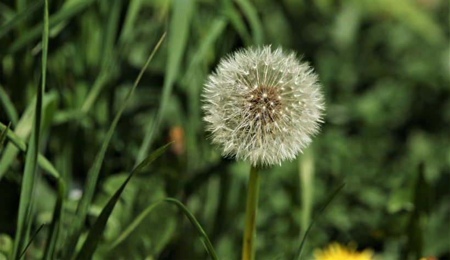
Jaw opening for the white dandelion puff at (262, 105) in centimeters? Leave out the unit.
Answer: 4.4
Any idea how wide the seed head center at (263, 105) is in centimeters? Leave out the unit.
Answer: 1.4
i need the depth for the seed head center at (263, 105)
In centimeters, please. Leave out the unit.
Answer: 17.3
